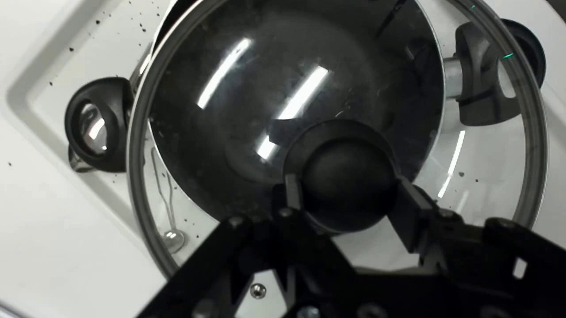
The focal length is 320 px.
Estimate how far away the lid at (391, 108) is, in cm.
19.6
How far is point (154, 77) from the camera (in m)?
0.20
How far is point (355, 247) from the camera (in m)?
0.40
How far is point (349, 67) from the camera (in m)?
0.21
